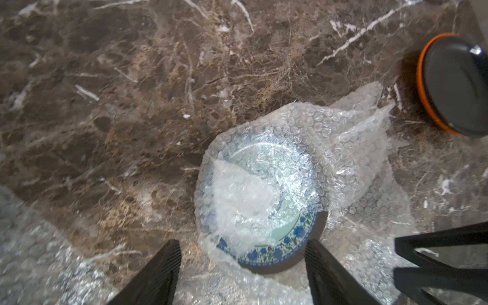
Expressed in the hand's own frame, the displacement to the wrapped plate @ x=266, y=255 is 28 millimetres right, 95 millimetres down and 60 millimetres forward.
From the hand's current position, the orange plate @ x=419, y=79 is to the right.
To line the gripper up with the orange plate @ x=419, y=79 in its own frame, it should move 258 millimetres right and 65 millimetres up.
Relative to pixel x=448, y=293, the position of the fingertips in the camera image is higher.
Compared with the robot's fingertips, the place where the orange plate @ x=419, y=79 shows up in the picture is higher.
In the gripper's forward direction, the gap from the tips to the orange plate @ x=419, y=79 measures 203 millimetres.
